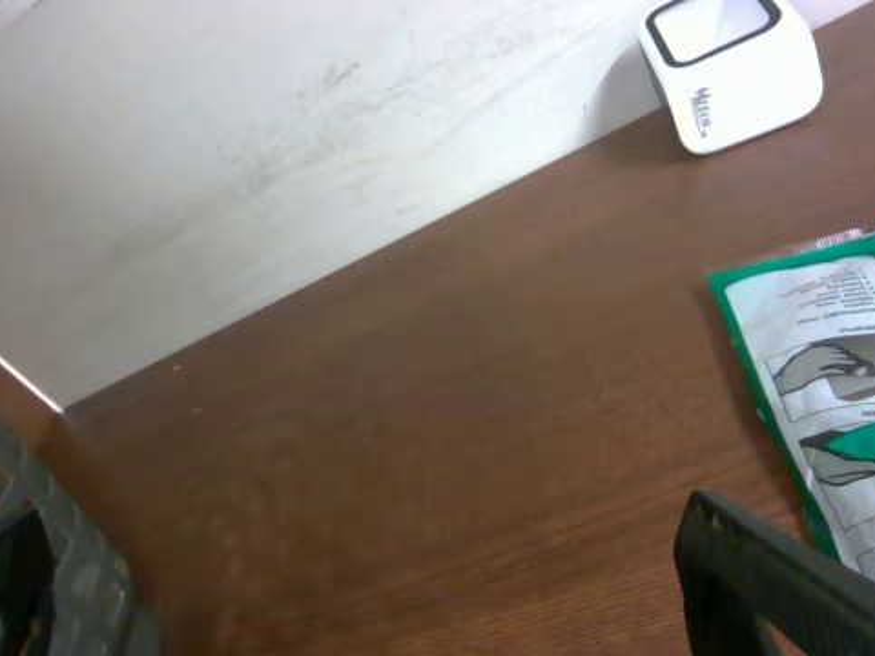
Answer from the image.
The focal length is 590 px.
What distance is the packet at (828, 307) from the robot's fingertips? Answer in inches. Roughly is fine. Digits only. 11
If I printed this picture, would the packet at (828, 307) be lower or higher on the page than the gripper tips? higher
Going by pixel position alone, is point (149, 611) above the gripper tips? no
